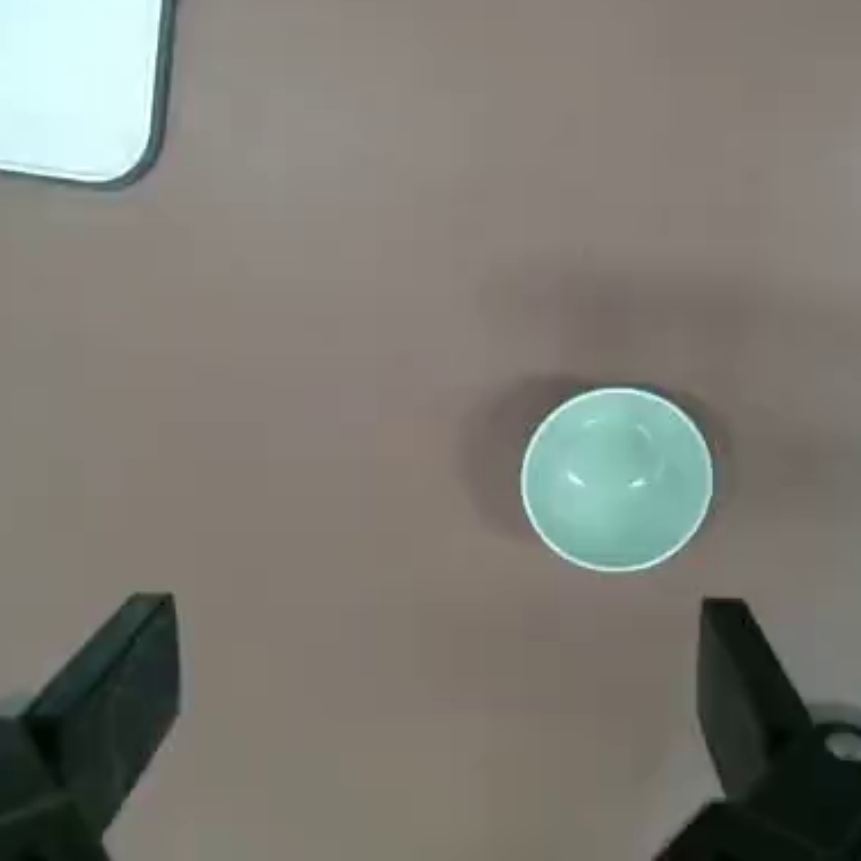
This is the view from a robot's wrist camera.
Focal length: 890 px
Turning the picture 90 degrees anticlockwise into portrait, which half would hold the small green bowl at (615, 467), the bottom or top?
top
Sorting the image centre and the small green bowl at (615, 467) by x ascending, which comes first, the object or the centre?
the centre
